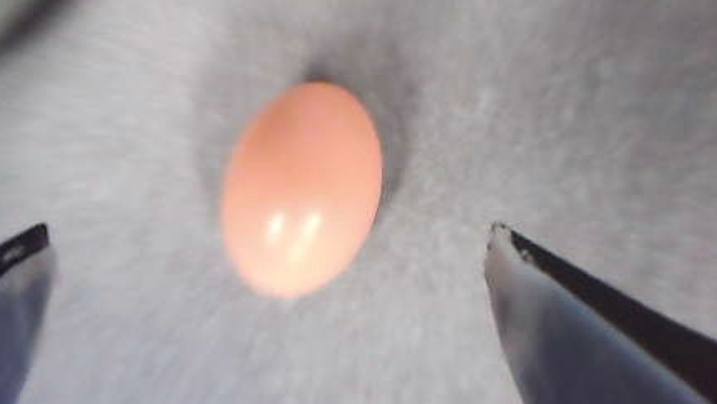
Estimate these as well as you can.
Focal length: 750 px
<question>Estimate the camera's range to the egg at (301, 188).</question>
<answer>approximately 18.9 centimetres</answer>
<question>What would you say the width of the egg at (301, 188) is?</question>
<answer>approximately 4.3 centimetres</answer>
